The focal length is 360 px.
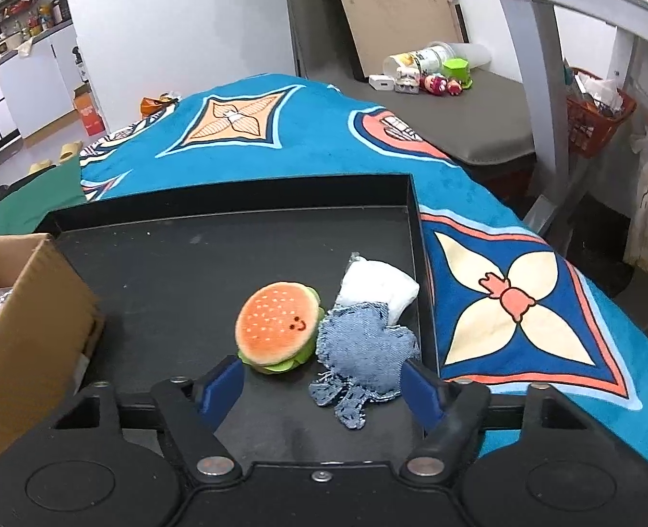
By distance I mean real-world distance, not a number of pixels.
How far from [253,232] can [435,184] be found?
0.514ft

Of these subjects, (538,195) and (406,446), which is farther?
(538,195)

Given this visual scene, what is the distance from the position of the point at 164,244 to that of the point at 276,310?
0.146m

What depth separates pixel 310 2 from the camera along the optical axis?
52.3 centimetres

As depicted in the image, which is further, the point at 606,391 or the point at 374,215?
the point at 374,215

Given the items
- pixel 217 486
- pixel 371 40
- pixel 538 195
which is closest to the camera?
pixel 217 486

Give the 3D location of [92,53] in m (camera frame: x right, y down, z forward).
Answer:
(-0.886, -0.820, 0.989)

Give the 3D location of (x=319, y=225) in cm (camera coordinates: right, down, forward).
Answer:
(-0.3, -2.9, 27.1)

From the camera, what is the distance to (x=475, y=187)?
0.292 meters

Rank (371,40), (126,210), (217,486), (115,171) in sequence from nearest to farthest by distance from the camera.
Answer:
(217,486), (126,210), (115,171), (371,40)

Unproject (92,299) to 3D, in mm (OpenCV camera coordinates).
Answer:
(-156, 23, 206)

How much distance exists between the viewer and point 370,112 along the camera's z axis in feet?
1.346

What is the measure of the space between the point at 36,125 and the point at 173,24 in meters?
1.496

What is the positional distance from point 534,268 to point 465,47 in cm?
59.0

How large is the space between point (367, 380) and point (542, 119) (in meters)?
0.353

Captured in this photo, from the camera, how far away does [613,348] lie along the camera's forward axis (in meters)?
0.177

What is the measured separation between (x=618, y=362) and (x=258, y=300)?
0.776ft

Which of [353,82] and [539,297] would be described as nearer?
[539,297]

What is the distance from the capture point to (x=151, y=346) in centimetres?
21.7

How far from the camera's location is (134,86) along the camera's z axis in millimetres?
1153

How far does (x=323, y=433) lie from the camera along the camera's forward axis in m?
0.174

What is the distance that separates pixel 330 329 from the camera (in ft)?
0.598

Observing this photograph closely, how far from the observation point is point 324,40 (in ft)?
1.867
